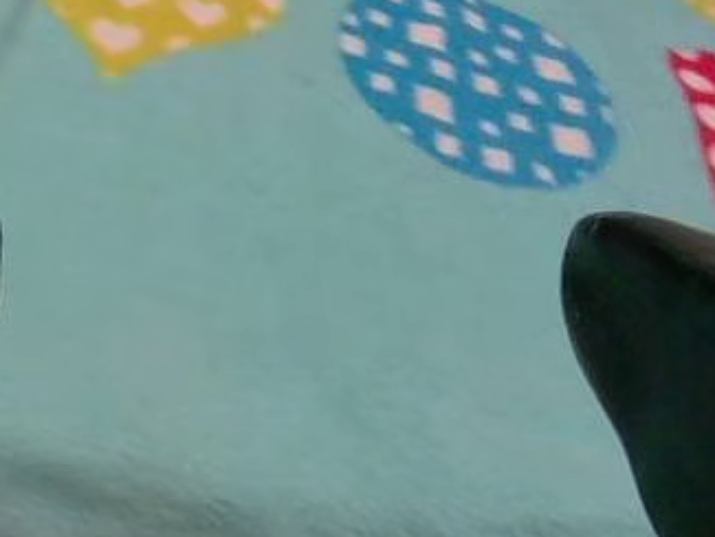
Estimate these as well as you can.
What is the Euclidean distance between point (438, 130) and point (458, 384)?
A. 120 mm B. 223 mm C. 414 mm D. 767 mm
A. 120 mm
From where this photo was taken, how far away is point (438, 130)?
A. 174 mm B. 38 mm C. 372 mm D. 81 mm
C. 372 mm
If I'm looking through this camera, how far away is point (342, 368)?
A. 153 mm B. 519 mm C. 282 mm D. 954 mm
C. 282 mm
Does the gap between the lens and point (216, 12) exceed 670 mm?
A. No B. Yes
A. No
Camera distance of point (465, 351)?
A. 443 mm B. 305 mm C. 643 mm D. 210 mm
B. 305 mm
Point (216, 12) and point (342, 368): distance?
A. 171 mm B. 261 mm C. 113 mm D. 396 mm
A. 171 mm
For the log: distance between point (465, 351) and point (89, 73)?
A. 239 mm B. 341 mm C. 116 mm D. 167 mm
D. 167 mm
